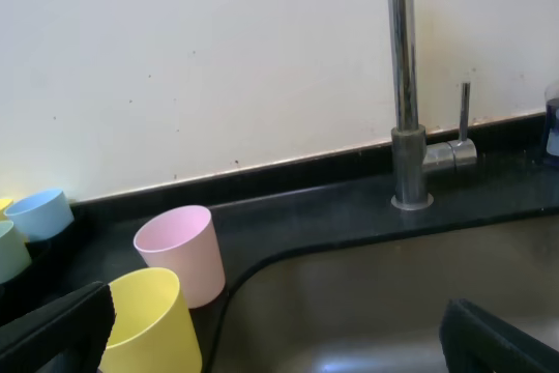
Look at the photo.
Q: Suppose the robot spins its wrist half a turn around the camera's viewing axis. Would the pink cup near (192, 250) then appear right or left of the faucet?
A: right
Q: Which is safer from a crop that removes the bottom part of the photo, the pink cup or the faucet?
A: the faucet
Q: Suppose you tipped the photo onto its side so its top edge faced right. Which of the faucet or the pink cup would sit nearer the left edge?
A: the pink cup
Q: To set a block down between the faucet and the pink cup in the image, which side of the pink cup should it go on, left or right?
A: right
